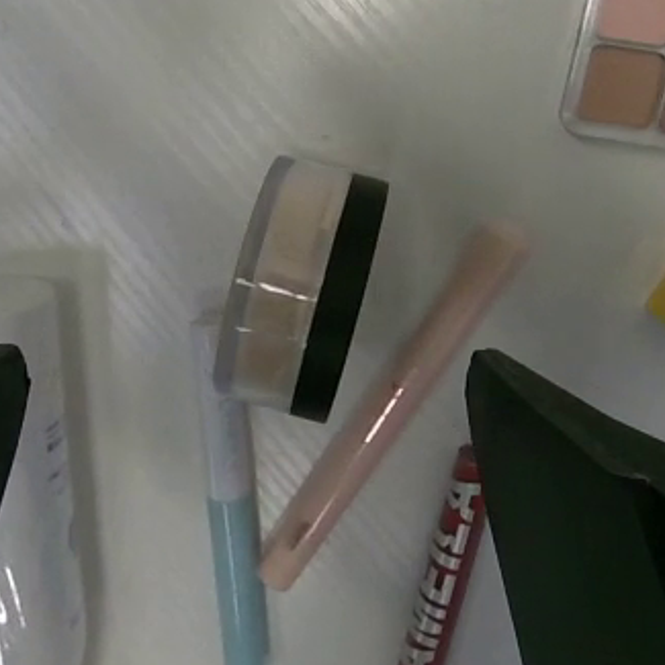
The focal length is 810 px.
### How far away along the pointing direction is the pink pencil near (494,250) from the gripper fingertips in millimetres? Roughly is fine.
The along-axis distance from the fingertips to the pink pencil near (494,250) works out to 63 millimeters.

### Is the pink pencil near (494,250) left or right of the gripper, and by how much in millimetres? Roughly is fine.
The left/right gap between the gripper fingers and the pink pencil near (494,250) measures 66 millimeters right.

